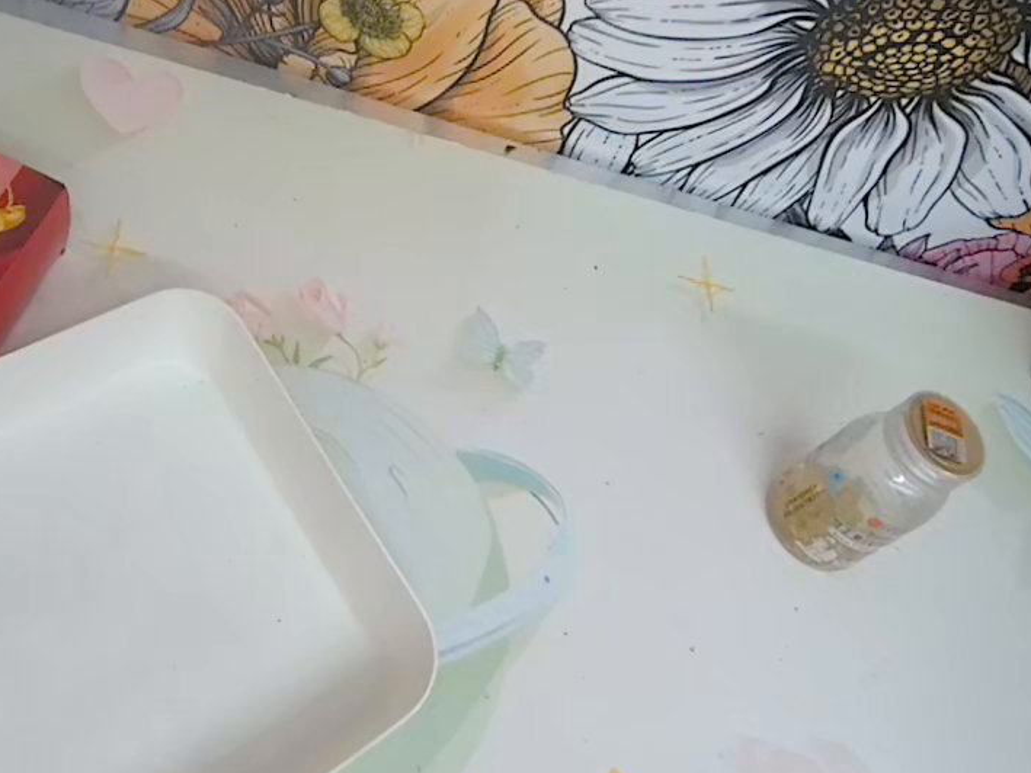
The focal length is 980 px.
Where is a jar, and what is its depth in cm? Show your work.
Pixel: (874, 481)
Opposite edges: (783, 541), (969, 417)
Size in pixels = sqrt((969 - 783)**2 + (541 - 417)**2) = 224 px
Physical size ~ 10.1 cm
Depth = focal length * physical size / size in pixels = 980 * 10.1 / 224 = 44.2 cm
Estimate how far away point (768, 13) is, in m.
0.52
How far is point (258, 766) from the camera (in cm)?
36.1
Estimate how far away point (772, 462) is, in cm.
51.4
